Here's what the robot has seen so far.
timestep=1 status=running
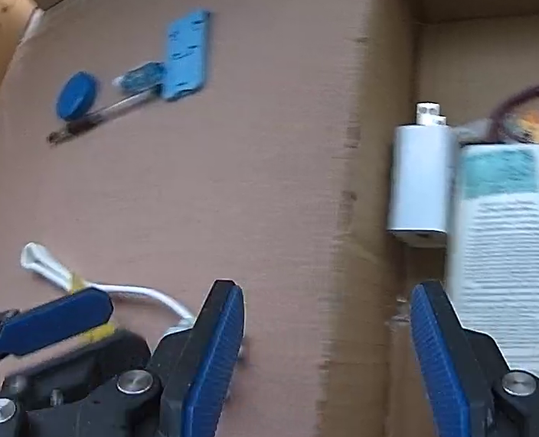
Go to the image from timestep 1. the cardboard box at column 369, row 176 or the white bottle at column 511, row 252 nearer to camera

white bottle

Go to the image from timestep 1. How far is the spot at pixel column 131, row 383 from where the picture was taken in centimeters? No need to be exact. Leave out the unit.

8

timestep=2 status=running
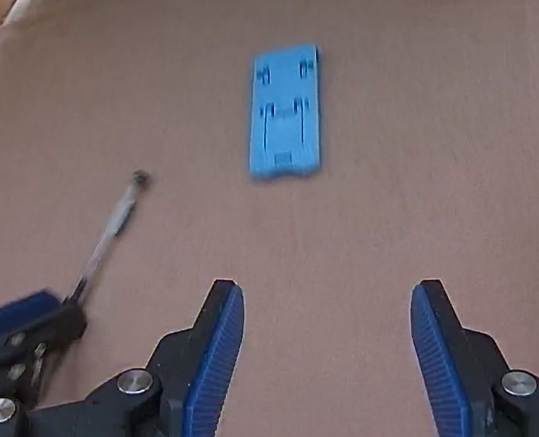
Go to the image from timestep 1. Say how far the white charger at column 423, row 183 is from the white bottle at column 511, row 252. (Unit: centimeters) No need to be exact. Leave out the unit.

5

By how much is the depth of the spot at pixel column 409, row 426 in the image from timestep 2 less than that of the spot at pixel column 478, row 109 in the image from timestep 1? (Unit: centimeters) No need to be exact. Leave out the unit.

4

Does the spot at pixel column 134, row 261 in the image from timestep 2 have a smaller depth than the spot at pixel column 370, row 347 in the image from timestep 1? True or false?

false

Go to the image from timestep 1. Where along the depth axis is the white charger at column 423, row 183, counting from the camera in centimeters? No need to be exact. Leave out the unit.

19

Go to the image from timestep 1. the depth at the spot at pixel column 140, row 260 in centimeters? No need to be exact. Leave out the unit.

31

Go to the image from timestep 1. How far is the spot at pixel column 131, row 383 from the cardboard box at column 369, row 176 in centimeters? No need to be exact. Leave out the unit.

13

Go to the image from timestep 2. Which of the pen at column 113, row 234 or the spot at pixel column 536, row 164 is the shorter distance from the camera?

spot at pixel column 536, row 164

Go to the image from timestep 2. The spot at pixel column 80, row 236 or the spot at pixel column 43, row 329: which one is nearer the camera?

spot at pixel column 43, row 329

